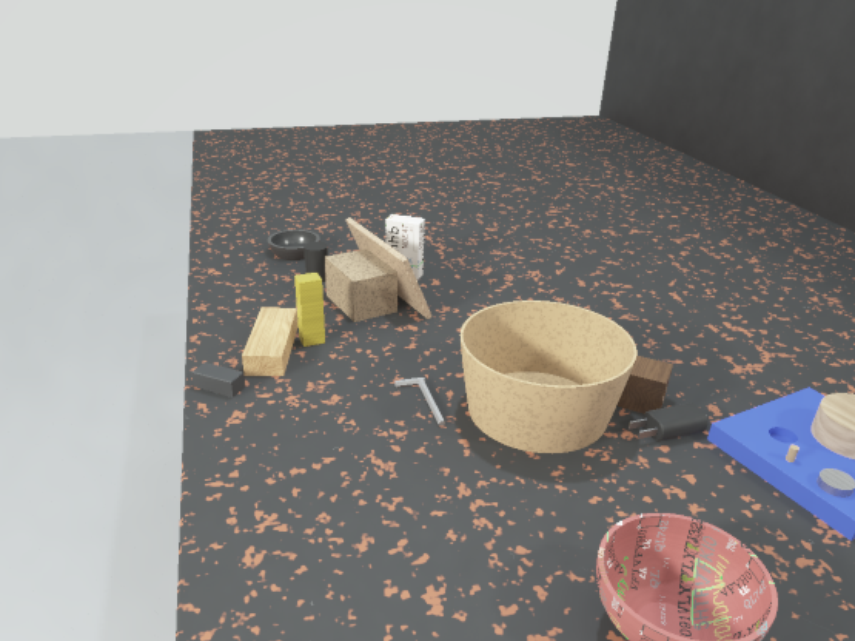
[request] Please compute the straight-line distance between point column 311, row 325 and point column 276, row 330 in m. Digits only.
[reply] 0.03
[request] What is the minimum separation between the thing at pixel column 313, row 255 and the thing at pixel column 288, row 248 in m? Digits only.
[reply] 0.04
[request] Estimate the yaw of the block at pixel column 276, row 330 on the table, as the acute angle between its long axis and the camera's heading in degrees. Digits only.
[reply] 2
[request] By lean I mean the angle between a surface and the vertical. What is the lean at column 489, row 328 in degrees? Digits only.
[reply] 8
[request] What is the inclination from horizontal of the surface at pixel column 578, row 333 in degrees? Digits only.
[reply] 81
